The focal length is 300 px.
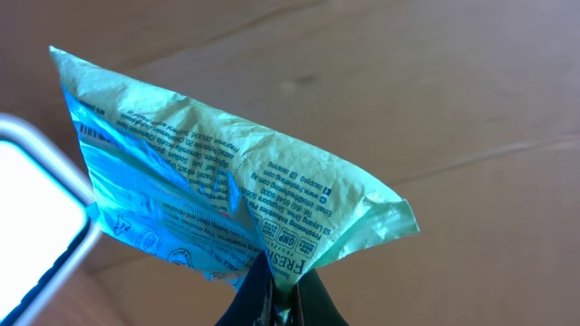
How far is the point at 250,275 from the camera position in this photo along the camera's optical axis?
0.076m

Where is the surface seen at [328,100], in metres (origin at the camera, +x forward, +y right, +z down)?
(0.209, 0.029, -0.044)

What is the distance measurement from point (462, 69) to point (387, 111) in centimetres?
5.7

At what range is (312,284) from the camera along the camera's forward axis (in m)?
0.071

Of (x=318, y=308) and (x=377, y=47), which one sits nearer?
(x=318, y=308)

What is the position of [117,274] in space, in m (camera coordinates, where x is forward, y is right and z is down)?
(0.262, -0.153, 0.102)

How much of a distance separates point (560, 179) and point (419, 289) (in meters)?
0.146

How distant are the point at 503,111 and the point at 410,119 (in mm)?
67

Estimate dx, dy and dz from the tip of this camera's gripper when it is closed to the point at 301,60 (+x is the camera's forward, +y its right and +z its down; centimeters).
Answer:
(10.6, 1.0, -10.4)

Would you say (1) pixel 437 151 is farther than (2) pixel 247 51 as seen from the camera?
Yes

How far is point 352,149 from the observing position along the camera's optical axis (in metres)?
0.222

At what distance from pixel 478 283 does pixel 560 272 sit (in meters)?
0.072

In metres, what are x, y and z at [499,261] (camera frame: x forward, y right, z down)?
(0.258, 0.188, 0.088)

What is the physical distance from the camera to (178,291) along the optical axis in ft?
0.893

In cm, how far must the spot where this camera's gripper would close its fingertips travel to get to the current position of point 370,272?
19.5

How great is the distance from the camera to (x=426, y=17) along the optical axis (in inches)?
7.50

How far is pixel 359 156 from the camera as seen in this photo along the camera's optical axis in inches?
8.79

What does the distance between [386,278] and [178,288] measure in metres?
0.192

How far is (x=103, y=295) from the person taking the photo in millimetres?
249

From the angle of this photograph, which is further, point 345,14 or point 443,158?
point 443,158

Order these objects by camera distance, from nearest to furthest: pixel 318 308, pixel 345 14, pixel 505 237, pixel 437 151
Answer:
pixel 318 308
pixel 345 14
pixel 437 151
pixel 505 237

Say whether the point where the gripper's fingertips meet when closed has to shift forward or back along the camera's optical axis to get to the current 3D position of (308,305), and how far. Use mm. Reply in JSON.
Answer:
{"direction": "back", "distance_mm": 33}

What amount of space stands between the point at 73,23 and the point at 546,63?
1.062ft

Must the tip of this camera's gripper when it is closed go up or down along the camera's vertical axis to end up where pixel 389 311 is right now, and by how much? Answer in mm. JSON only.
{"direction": "down", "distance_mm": 108}

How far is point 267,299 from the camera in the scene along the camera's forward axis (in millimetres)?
70

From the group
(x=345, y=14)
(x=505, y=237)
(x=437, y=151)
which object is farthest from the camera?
(x=505, y=237)

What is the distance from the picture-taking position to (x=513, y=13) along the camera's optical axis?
7.50 inches
